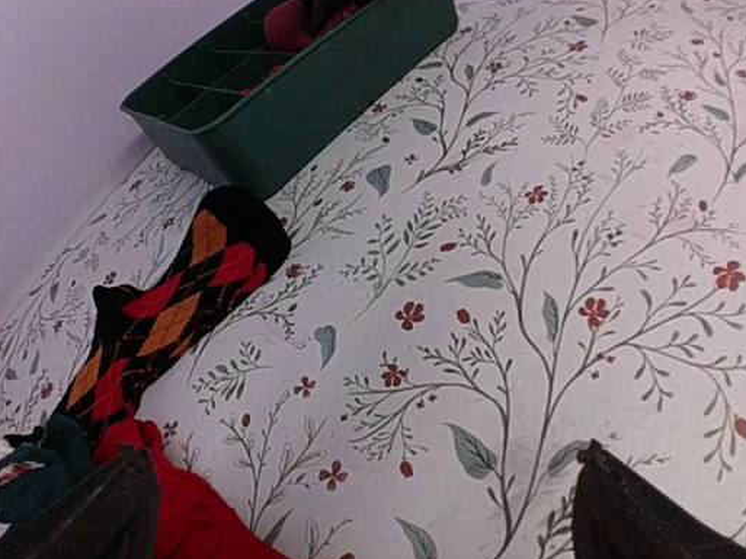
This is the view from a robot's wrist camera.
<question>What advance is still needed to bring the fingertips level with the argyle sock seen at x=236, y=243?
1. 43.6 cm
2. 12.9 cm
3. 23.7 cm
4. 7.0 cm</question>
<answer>3</answer>
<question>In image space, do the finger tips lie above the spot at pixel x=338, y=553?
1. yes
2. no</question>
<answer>1</answer>
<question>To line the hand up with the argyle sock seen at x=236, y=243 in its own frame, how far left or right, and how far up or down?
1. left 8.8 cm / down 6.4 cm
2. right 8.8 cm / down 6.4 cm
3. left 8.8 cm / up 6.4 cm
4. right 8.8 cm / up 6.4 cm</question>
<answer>1</answer>
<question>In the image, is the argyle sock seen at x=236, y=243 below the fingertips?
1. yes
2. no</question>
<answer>2</answer>
